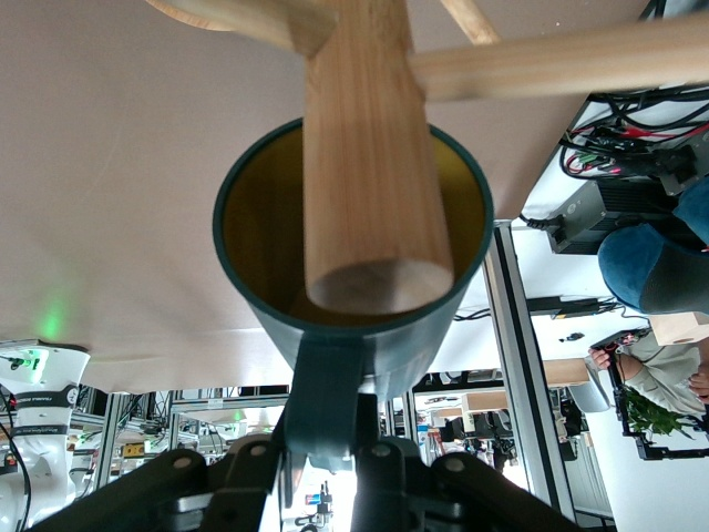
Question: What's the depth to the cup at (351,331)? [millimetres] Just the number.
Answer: 110

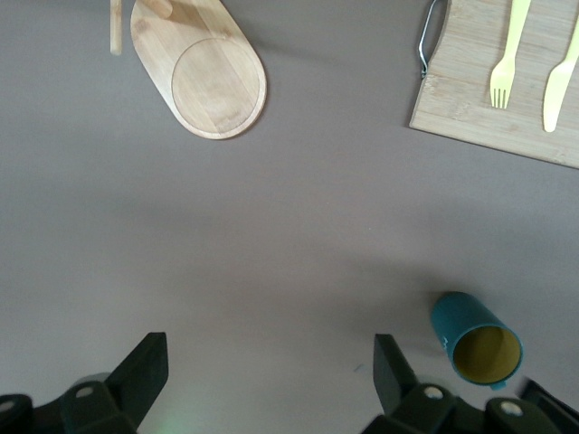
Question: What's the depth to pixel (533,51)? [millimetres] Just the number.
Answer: 414

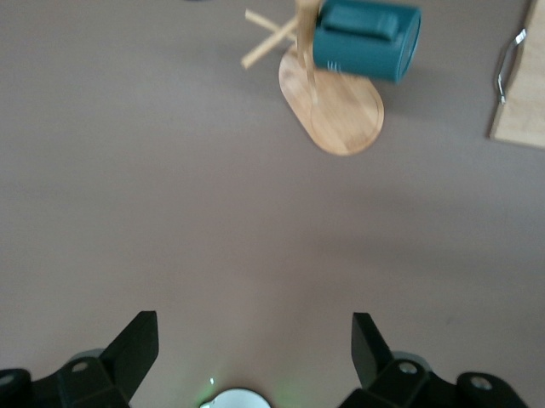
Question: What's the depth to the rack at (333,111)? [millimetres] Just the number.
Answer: 588

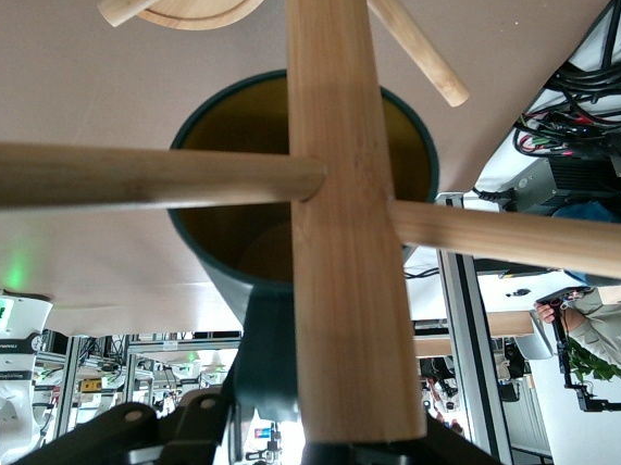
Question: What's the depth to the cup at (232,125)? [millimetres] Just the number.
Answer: 147

